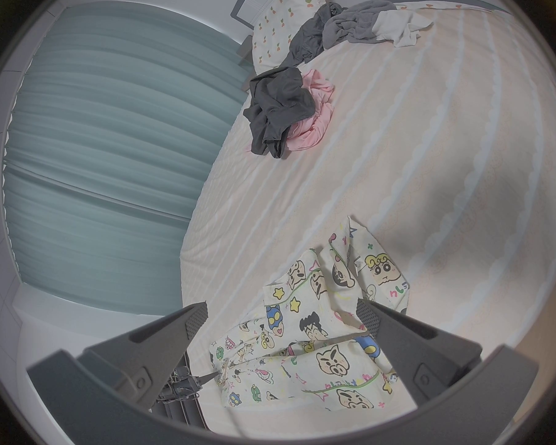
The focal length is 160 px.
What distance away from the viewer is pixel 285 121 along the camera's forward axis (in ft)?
0.937

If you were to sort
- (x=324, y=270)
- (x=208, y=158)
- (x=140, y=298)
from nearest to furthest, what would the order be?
(x=324, y=270) → (x=208, y=158) → (x=140, y=298)

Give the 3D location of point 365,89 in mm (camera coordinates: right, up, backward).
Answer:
(176, 268, -239)

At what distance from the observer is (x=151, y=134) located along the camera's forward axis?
972 millimetres

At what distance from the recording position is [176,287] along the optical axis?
1.721m

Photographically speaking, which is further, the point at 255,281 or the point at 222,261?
the point at 222,261

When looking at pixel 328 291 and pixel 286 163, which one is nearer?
pixel 328 291

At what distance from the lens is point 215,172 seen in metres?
0.971

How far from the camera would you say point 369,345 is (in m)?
0.129

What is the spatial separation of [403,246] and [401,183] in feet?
0.273

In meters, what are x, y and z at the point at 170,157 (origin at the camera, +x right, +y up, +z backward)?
(-0.909, 0.557, -1.141)

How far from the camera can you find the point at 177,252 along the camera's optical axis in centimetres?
155.3

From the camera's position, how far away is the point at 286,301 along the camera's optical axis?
252mm

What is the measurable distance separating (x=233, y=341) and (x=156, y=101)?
1.608 metres

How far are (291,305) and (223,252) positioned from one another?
39.2 cm

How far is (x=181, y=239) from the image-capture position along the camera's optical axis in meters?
1.513

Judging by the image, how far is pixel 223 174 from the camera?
79.8 centimetres

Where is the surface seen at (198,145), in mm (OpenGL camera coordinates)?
(-692, 670, -1212)

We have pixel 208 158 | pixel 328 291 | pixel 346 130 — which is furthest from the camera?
pixel 208 158

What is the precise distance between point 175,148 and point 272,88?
1.203m

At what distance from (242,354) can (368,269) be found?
0.357 m

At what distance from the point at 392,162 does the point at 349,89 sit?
0.741 ft
